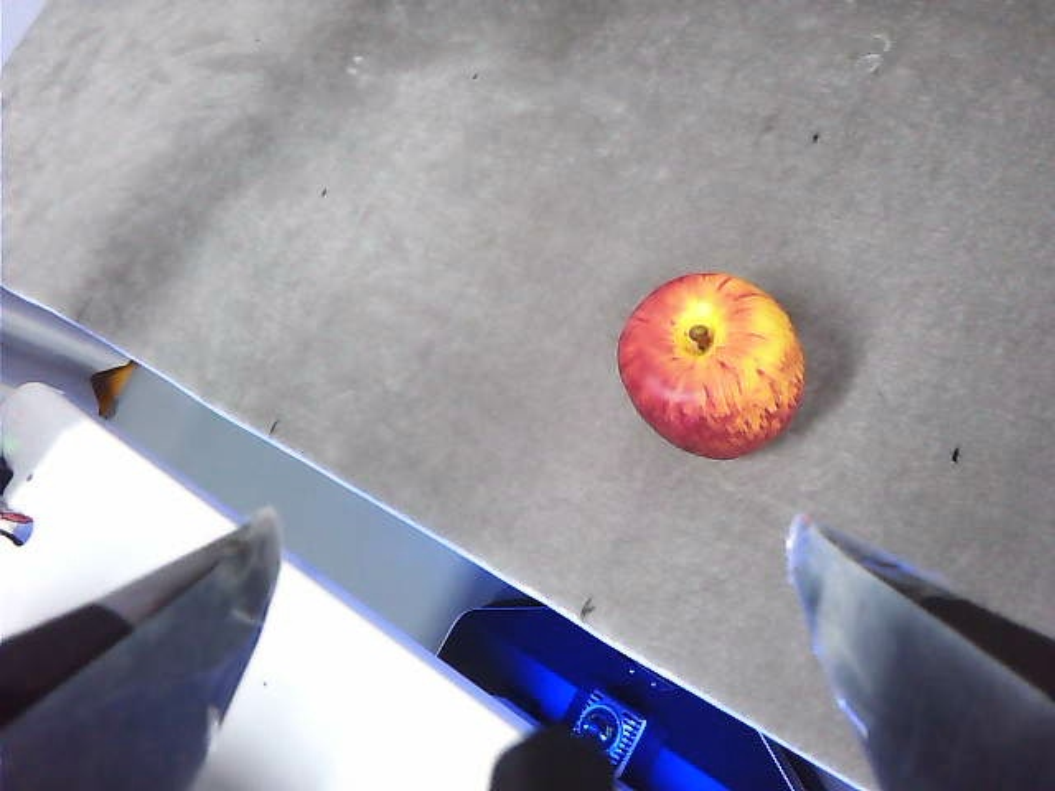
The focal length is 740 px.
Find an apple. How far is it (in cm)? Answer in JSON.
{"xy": [712, 363], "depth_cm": 27.5}
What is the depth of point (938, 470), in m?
0.293
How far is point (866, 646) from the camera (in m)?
0.109
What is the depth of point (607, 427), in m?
0.354
